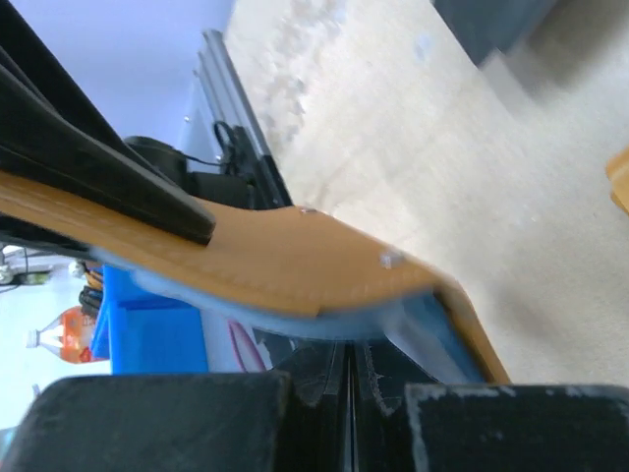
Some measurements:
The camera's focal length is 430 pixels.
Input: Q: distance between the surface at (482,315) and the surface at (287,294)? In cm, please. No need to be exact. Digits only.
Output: 17
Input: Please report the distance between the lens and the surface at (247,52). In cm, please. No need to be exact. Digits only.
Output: 50
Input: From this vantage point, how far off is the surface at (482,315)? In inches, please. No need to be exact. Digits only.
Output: 9
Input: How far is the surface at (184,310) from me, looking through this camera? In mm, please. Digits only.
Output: 595
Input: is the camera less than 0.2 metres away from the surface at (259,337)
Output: no
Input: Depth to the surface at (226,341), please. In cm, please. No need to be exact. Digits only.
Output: 52
